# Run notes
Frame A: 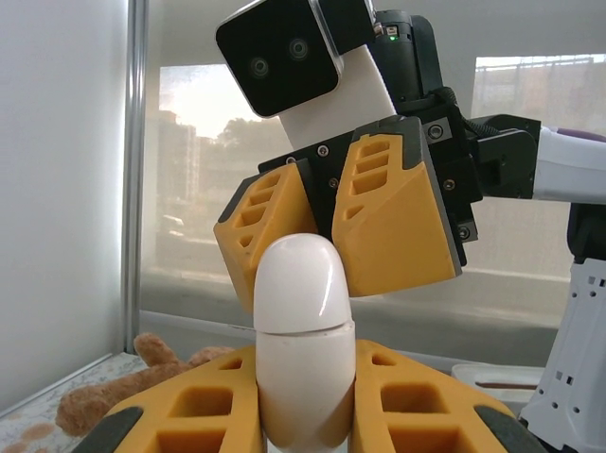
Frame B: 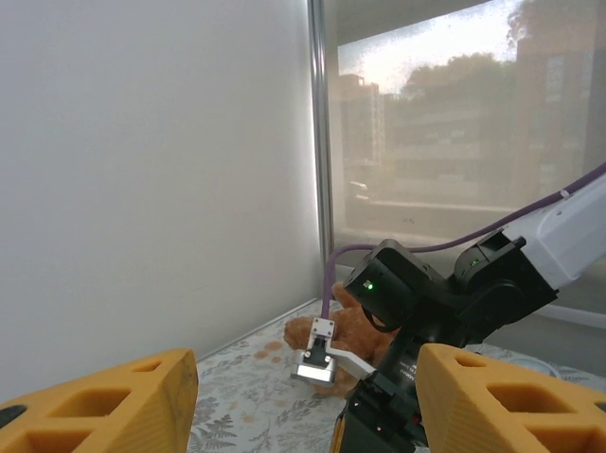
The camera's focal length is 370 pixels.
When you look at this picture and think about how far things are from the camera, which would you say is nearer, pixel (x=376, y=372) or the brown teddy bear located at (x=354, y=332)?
pixel (x=376, y=372)
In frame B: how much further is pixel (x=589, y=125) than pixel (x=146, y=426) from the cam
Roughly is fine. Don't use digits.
five hundred ninety-nine millimetres
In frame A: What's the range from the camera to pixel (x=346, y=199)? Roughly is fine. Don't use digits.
one hundred three millimetres
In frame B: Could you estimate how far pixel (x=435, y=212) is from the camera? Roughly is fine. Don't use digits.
eight hundred eighty-seven millimetres
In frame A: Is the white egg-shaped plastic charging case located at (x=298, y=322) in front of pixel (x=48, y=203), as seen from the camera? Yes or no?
yes
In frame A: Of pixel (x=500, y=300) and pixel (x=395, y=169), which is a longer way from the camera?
pixel (x=500, y=300)
